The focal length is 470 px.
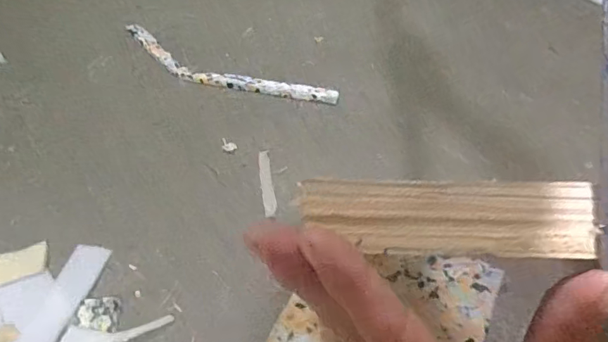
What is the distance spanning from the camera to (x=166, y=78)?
88.5cm

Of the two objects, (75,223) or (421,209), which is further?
(75,223)

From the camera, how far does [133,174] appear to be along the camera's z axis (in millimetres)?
756

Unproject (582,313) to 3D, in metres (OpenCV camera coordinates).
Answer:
(0.098, 0.051, 0.165)

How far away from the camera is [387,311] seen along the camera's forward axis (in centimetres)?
15.7

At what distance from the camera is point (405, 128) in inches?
31.19

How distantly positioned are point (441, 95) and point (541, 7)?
396mm

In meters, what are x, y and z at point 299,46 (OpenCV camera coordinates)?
(-0.008, -0.256, 0.960)

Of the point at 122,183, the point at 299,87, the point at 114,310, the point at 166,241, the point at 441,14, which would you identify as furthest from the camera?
the point at 441,14

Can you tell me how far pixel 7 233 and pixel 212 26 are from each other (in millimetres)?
563

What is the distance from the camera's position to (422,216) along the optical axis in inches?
6.63

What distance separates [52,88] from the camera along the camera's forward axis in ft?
2.880

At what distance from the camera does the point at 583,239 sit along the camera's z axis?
16.7 centimetres

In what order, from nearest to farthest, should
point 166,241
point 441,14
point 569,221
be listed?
point 569,221 → point 166,241 → point 441,14

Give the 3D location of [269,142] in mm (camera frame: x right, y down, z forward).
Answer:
(-58, -47, 781)

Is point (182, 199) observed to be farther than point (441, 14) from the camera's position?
No

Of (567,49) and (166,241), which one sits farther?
(567,49)

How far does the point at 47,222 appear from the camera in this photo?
69.9 cm

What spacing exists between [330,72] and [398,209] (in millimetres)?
758

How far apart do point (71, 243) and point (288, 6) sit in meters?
0.692

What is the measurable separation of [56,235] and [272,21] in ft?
2.032

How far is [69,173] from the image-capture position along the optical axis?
765 mm

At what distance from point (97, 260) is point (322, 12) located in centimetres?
70.7
